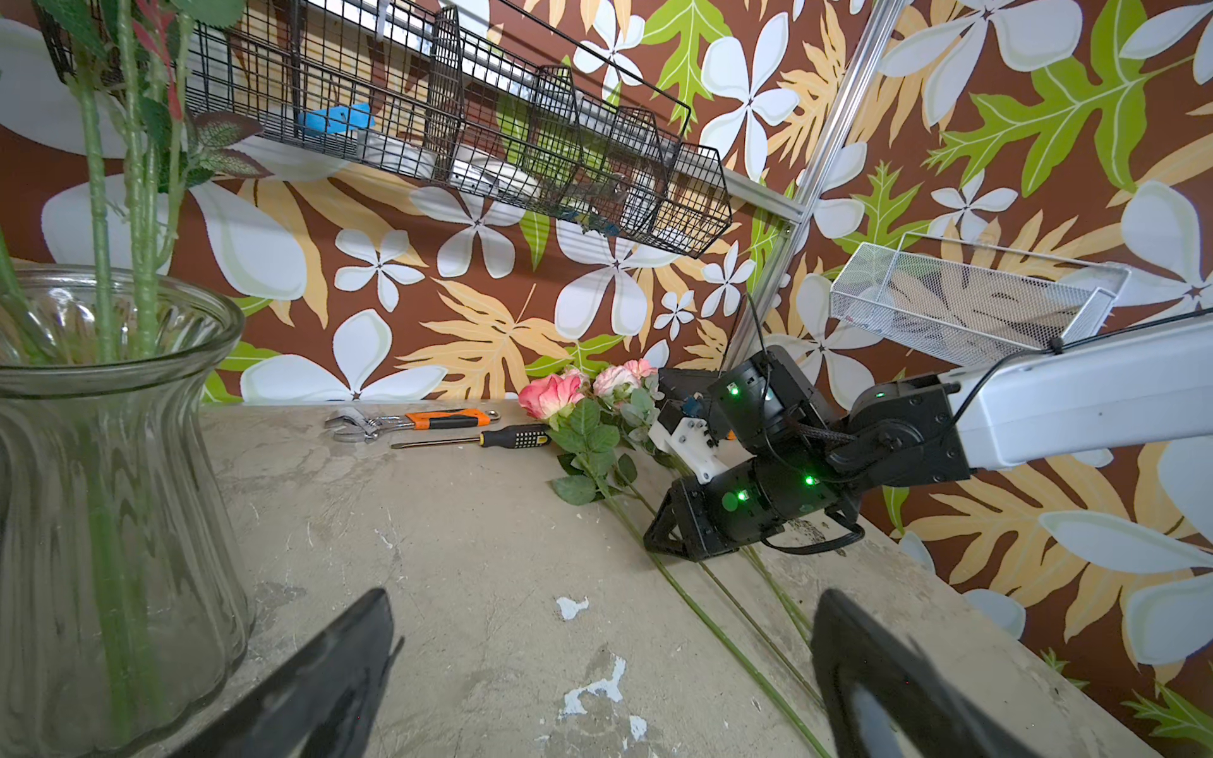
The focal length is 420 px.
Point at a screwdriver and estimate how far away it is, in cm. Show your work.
Position in the image: (524, 435)
Edge pixels: (391, 445), (548, 434)
Size in the image = sqrt((548 - 391)^2 + (445 - 434)^2) = 157 px
Actual size: about 18.3 cm
Depth = focal length * actual size / size in the image = 420 * 18.3 / 157 = 49.0 cm
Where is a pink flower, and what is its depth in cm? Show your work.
Position in the image: (549, 398)
Edge pixels: (520, 404), (580, 390)
Size in the image = sqrt((580 - 520)^2 + (404 - 390)^2) = 62 px
Actual size: about 8.3 cm
Depth = focal length * actual size / size in the image = 420 * 8.3 / 62 = 56.2 cm
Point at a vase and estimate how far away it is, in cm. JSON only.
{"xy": [124, 593], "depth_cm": 19.4}
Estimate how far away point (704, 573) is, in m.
0.46
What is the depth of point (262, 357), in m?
0.49
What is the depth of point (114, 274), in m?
0.19
